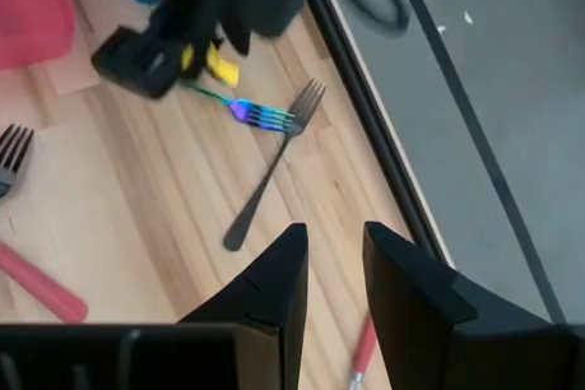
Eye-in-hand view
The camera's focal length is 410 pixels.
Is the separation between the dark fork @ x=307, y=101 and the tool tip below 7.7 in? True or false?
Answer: false
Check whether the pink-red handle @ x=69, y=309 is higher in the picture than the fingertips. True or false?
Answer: False.
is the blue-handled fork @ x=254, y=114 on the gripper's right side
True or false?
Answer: false
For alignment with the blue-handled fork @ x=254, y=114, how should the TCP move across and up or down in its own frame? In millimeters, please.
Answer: It's 61 mm left and 48 mm down.
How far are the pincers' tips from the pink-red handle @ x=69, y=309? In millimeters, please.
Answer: 338 mm, roughly.
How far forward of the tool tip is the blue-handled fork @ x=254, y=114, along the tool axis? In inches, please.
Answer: Still 13.6 in.
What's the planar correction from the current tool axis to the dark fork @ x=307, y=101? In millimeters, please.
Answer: Move the gripper 3 mm left and 40 mm down.
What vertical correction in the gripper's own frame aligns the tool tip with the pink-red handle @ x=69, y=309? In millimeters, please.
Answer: Move the gripper 183 mm down.
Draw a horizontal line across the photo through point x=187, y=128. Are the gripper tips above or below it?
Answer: The gripper tips appear below point x=187, y=128 in the photo.
